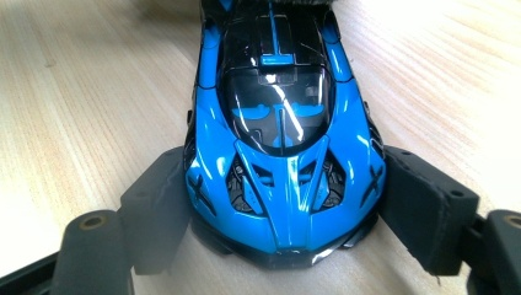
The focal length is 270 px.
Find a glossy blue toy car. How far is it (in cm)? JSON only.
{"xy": [284, 164], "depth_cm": 7.7}
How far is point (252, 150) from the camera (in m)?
0.079
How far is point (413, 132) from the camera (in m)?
0.121
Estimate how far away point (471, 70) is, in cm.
13.9
